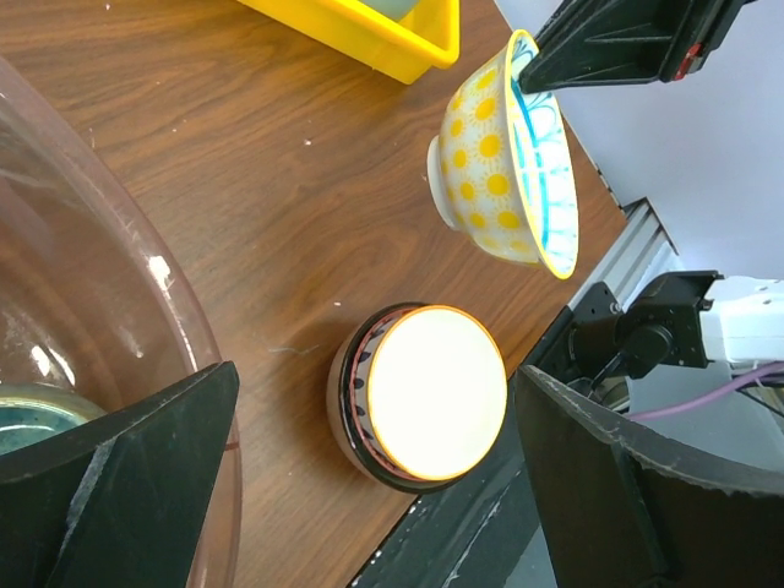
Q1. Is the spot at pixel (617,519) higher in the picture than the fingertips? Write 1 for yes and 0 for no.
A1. 0

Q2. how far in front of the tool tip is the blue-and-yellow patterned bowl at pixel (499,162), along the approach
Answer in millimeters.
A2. 88

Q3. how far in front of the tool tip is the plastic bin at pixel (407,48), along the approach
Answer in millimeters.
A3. 365

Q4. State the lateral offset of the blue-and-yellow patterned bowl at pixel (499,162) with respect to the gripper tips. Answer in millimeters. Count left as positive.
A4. -49

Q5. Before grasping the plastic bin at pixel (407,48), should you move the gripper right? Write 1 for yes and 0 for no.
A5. 1

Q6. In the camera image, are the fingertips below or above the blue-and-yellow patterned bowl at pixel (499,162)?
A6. below

